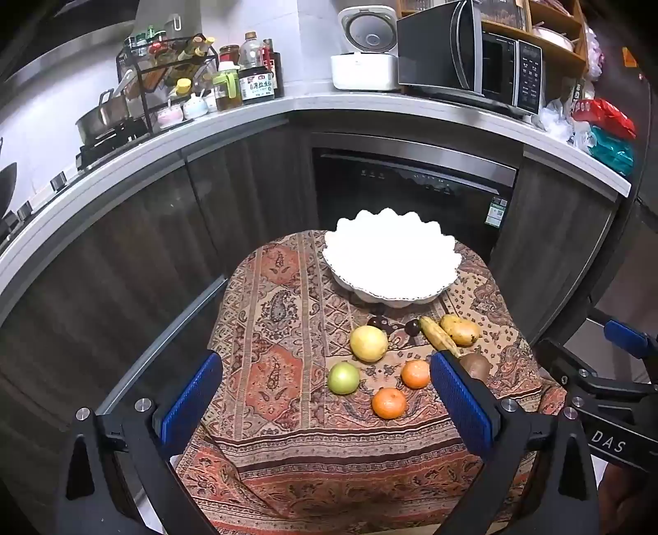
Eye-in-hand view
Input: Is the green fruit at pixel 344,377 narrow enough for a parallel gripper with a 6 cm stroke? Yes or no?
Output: yes
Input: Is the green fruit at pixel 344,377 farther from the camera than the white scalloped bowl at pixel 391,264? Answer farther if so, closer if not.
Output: closer
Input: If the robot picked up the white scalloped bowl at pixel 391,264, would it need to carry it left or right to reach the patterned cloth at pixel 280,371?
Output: left
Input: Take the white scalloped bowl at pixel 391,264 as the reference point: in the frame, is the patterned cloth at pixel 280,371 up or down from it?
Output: down
